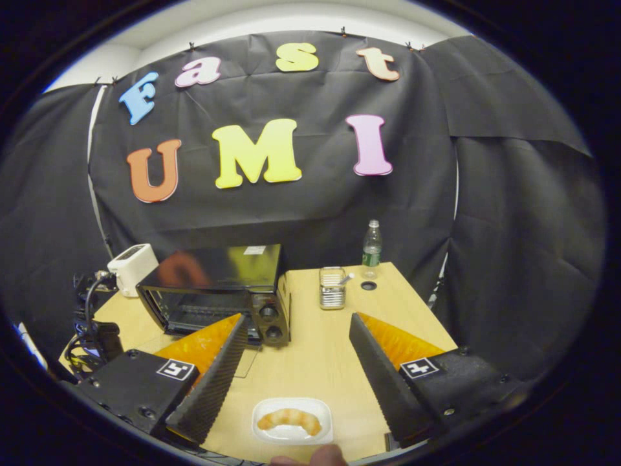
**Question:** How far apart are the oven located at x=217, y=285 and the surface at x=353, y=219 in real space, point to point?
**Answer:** Approximately 62.5cm.

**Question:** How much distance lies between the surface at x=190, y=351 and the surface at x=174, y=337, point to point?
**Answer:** Approximately 50.5cm.

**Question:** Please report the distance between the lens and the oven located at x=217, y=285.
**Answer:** Approximately 36.2cm.

